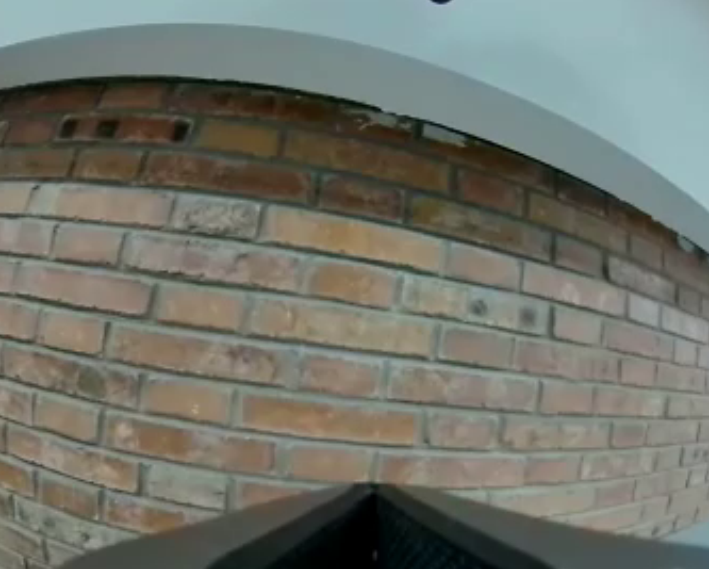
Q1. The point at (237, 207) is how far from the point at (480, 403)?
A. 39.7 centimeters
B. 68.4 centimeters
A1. A.

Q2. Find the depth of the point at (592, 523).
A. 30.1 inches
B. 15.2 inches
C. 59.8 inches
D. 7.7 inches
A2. B.

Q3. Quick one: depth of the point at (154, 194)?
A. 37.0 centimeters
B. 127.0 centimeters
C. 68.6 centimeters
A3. A.

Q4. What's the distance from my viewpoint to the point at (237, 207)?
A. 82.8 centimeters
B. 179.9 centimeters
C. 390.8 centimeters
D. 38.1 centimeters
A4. D.

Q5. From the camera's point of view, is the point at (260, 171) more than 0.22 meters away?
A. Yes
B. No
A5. A.

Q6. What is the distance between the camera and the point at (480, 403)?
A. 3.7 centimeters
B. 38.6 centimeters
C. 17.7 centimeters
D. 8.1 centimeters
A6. B.

